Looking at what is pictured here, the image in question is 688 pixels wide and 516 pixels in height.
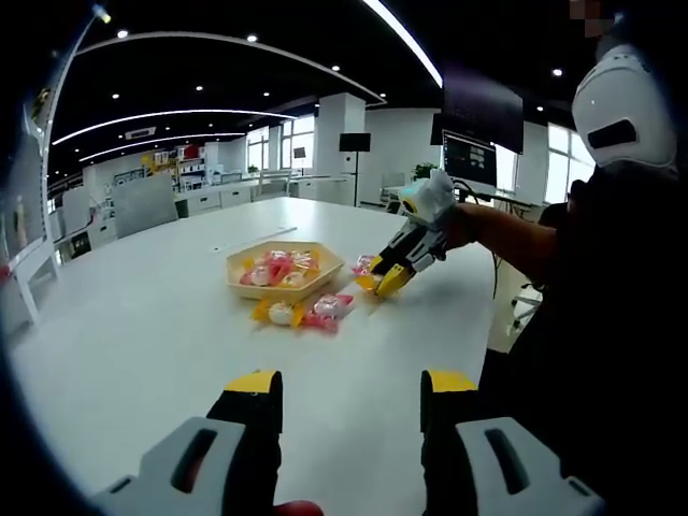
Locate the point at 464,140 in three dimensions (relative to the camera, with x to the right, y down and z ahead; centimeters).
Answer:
(54.0, -57.7, 86.0)

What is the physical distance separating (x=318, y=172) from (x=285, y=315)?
4622 mm

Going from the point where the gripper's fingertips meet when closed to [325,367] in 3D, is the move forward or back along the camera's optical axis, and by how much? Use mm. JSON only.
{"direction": "forward", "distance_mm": 95}

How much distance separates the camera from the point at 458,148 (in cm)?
86.8

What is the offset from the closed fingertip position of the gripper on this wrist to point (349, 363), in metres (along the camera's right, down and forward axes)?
(0.002, 0.058, 0.102)

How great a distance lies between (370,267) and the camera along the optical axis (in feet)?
1.230

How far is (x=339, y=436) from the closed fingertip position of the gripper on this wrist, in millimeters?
96

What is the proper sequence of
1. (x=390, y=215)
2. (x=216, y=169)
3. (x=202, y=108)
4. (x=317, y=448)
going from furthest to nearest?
1. (x=216, y=169)
2. (x=202, y=108)
3. (x=390, y=215)
4. (x=317, y=448)

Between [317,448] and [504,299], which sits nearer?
[317,448]

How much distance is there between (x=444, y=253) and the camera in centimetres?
33.3

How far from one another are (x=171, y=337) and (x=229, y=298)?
0.392ft

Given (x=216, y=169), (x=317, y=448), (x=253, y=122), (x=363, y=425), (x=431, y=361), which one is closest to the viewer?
(x=317, y=448)

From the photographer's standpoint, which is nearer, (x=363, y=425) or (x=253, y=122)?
(x=363, y=425)

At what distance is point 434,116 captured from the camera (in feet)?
5.710

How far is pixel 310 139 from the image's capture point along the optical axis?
518.8 cm

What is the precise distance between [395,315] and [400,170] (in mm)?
4981

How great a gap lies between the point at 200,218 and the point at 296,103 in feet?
15.992

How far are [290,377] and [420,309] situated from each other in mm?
211

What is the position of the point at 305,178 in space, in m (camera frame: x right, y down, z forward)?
(-0.642, -1.191, 3.048)

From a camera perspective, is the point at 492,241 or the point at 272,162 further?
the point at 272,162

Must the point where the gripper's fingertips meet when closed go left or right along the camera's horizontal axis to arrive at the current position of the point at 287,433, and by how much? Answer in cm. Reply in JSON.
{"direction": "left", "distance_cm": 5.0}

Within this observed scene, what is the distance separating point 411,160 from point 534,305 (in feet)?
13.226

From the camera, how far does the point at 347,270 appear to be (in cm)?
43.4

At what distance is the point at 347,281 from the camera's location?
396 millimetres

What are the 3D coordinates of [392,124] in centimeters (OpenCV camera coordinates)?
(96.3, -315.5, 443.0)

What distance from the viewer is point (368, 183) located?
5115 mm

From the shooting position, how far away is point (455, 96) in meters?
0.665
